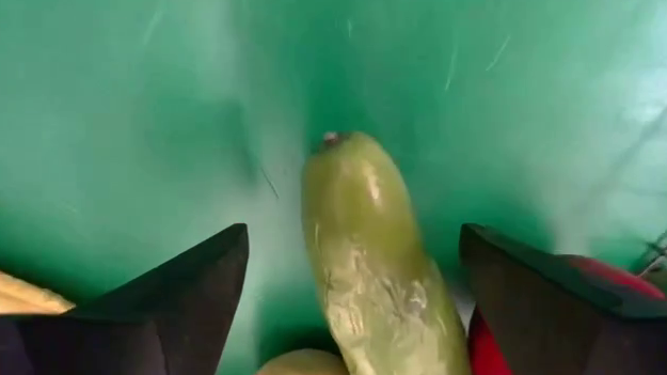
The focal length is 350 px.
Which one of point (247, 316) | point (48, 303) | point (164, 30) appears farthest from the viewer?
point (247, 316)

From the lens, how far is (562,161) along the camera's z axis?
13.2 cm

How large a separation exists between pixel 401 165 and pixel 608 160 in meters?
0.08

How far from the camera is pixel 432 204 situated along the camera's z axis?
135 millimetres

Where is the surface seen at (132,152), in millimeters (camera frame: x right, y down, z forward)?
(-66, -12, 113)

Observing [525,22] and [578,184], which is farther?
[578,184]

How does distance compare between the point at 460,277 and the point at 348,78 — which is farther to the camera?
the point at 460,277

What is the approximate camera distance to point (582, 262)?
0.12 metres

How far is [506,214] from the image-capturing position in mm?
141

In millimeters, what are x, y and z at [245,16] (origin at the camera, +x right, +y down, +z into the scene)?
(-25, -49, 98)

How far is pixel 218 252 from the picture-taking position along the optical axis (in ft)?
0.27

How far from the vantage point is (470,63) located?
0.365ft

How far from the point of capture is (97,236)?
0.13m

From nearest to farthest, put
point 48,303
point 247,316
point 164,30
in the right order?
point 164,30 → point 48,303 → point 247,316

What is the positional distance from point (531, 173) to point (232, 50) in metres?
0.12

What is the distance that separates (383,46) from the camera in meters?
0.11

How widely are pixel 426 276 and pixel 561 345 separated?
4.1cm

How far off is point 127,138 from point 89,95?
0.053ft

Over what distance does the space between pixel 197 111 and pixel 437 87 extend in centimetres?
7.8

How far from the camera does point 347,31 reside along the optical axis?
0.10 m

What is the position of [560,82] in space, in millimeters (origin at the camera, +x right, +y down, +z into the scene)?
(78, -36, 117)

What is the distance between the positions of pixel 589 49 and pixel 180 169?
0.14 metres

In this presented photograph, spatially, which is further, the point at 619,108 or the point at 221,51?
the point at 619,108
